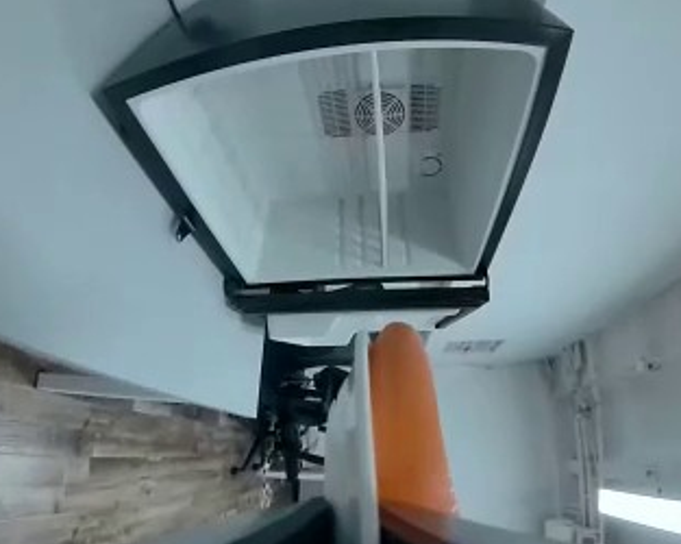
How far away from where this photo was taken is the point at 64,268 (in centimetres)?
25.6

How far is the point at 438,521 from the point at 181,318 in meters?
0.46

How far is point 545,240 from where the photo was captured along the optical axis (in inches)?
56.75

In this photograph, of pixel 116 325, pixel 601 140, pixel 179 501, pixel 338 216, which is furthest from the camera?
pixel 179 501

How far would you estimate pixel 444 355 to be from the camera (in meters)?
3.00

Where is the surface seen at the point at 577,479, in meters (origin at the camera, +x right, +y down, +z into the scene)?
(2.269, 1.846, 2.272)

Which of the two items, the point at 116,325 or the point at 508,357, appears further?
the point at 508,357

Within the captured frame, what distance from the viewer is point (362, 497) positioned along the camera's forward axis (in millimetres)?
83

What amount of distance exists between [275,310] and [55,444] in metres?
0.93

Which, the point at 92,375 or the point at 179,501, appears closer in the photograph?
the point at 92,375

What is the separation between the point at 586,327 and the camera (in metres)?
2.24

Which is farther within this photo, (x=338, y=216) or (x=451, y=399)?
(x=451, y=399)

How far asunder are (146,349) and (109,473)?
3.534 feet

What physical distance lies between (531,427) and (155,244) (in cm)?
365.5

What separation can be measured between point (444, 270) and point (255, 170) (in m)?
0.40

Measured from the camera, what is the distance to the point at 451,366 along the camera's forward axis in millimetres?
3260

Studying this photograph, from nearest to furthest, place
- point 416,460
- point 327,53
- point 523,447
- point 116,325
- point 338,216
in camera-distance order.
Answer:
point 416,460, point 327,53, point 116,325, point 338,216, point 523,447

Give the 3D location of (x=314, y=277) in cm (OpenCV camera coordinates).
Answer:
(-4.6, 0.9, 58.4)

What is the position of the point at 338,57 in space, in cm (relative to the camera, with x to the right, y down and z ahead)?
(-0.2, -32.3, 46.4)

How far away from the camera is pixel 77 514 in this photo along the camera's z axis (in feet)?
2.39

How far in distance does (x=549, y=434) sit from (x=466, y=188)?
3451 mm

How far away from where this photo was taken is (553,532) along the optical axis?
7.107 ft

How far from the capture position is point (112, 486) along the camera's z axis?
0.92 meters
